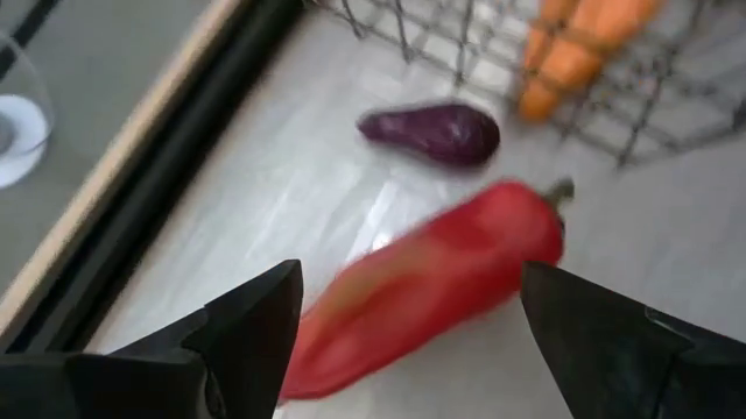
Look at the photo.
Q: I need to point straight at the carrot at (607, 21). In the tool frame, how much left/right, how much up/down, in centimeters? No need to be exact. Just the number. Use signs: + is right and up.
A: [7, 7]
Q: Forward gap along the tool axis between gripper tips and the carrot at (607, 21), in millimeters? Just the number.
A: 55
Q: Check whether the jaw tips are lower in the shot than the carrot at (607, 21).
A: yes
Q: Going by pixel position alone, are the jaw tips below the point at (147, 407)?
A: no
